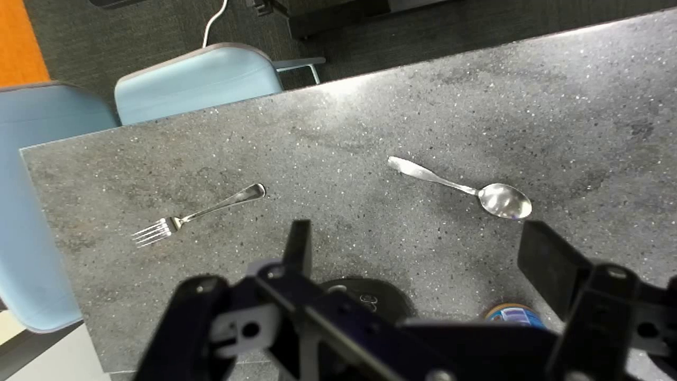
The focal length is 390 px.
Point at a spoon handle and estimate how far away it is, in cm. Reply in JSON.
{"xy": [410, 168], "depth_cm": 46.9}
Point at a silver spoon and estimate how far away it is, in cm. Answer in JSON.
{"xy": [504, 201], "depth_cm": 46.1}
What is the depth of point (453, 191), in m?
0.47
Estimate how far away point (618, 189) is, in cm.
44.4
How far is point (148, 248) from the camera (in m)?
0.56
